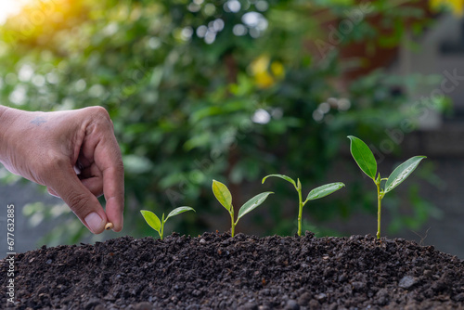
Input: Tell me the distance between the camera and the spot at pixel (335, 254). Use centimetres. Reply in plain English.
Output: The camera sees the spot at pixel (335, 254) at a depth of 51.5 centimetres.
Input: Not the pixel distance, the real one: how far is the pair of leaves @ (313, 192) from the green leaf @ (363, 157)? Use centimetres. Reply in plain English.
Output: Between the pair of leaves @ (313, 192) and the green leaf @ (363, 157), the distance is 4.9 centimetres.
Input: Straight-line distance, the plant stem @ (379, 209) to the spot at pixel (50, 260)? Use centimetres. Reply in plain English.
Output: A straight line from the plant stem @ (379, 209) to the spot at pixel (50, 260) would be 27.4 centimetres long.
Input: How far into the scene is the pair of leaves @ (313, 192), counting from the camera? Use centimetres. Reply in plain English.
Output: The pair of leaves @ (313, 192) appears at a camera distance of 53.1 centimetres.
